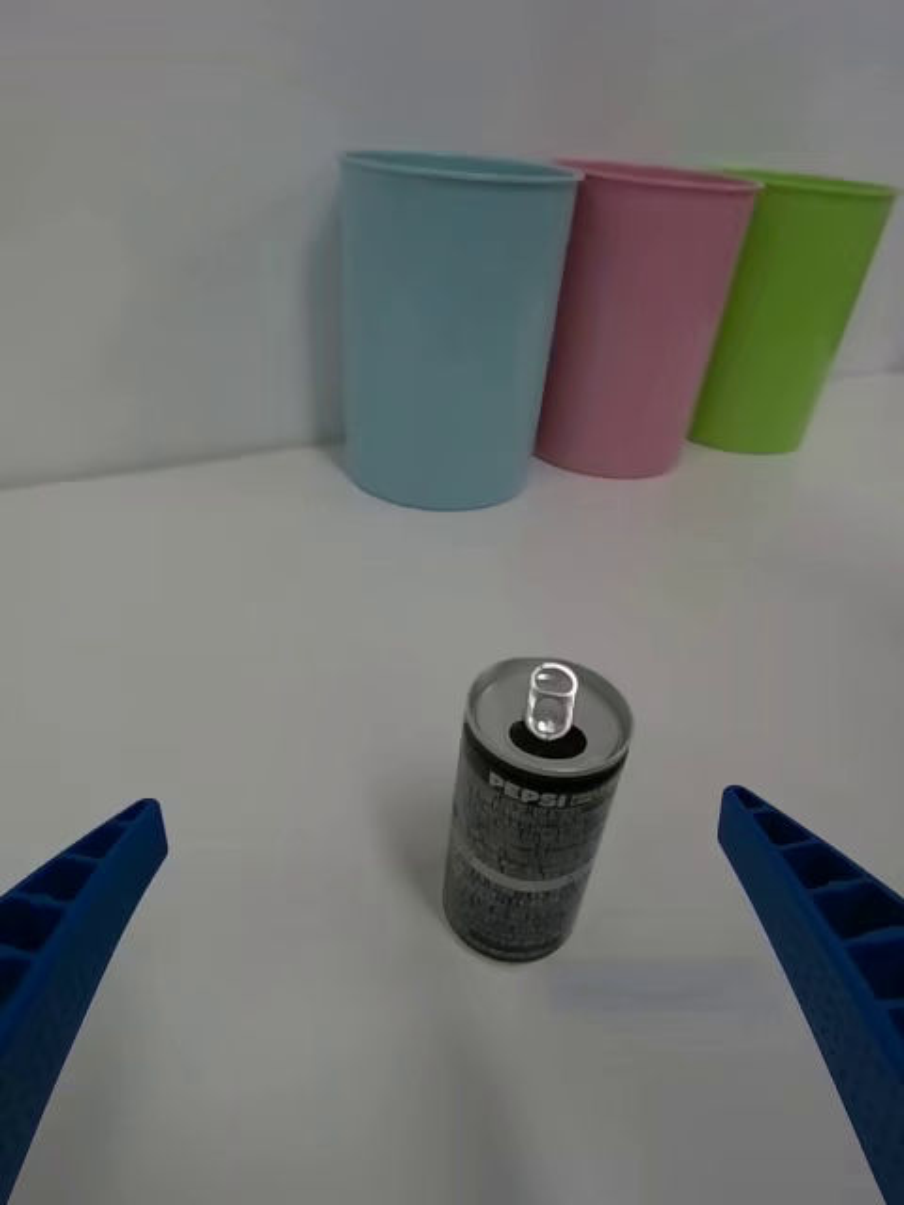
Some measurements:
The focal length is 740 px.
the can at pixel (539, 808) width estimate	1.9 inches.
